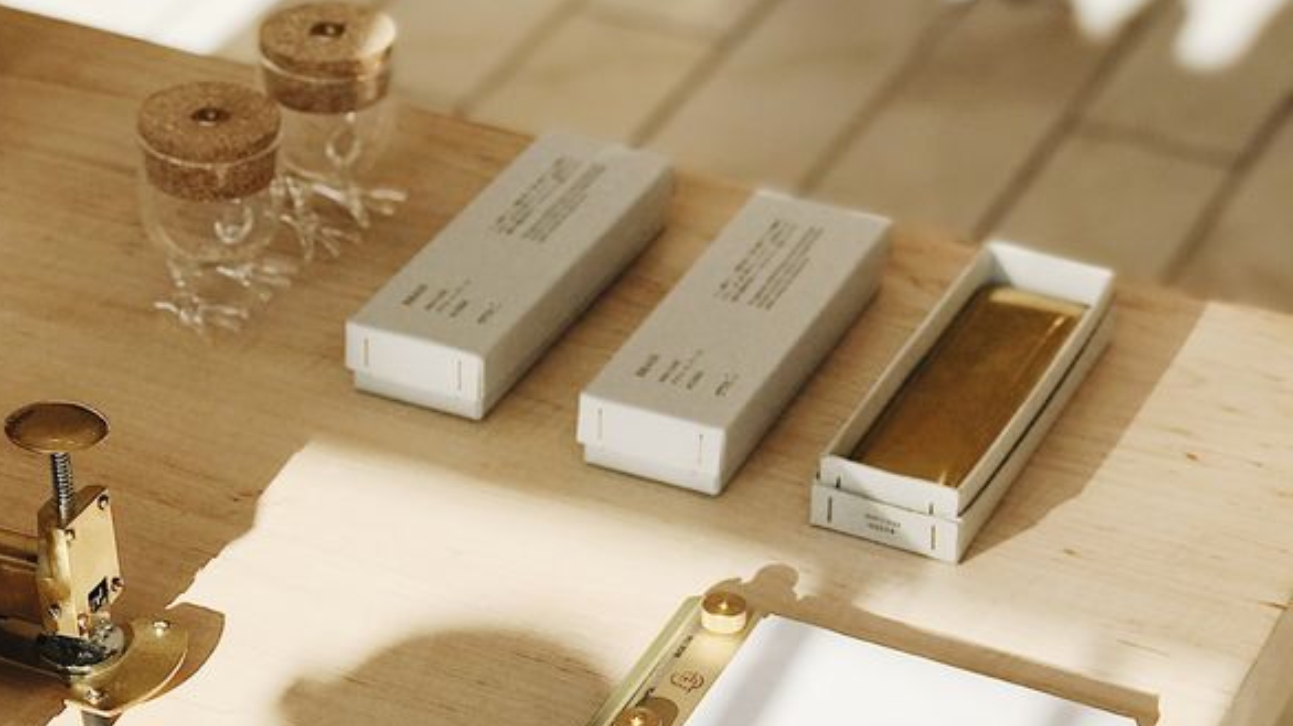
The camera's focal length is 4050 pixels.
The clear glass jar at (332, 115) sits 1.5 metres from the camera.
The small white box at (508, 274) is at a depth of 1.4 metres.
In camera coordinates, the point at (535, 539) has a depth of 1.3 metres.
The point at (80, 702) appears at a camera distance of 1.3 metres.
In this image, the depth of the point at (550, 680) is roughly 1.3 metres.
As the crow flies, the clear glass jar at (332, 115) to the small white box at (508, 274) is 0.1 metres.
In the real scene, the point at (535, 539) and the point at (329, 429) are separated by 0.1 metres, point to point.
The range from the camera to the point at (329, 429) is 1.4 metres.
